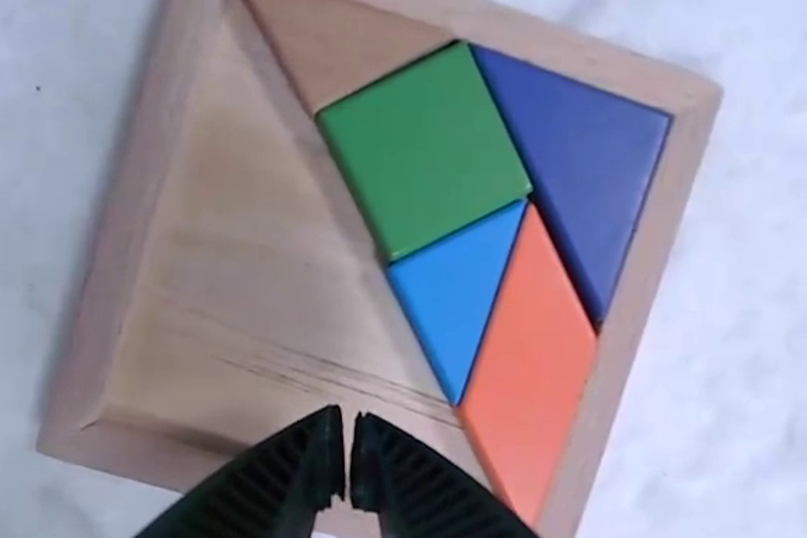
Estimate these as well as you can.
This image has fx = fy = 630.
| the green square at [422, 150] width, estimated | 3.5 cm |
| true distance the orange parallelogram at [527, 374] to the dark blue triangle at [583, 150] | 5.0 cm |
